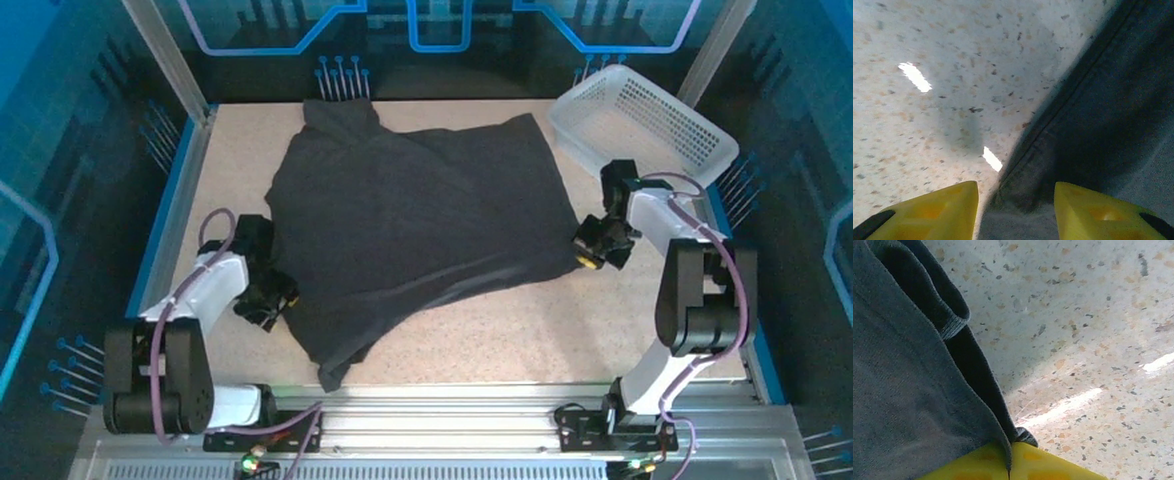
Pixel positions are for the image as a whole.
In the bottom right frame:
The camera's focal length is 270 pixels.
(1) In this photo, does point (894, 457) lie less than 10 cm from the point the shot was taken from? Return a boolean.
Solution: False
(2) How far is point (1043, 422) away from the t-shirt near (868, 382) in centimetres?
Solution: 8.2 cm
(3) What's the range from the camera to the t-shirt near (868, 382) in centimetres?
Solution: 11.6 cm
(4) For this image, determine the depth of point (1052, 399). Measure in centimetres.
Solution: 12.1 cm
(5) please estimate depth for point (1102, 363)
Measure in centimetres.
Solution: 11.0 cm
